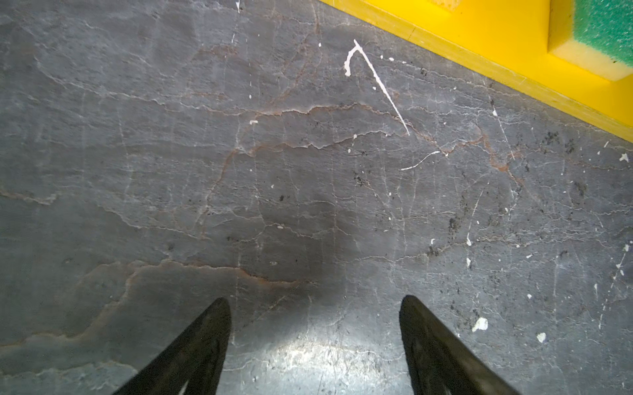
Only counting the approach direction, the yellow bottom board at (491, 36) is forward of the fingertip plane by 4.8 in.
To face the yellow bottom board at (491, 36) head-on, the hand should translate 5.0 in to the right and 4.2 in up.
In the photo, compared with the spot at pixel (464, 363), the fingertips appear higher.
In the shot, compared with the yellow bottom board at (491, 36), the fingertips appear lower.
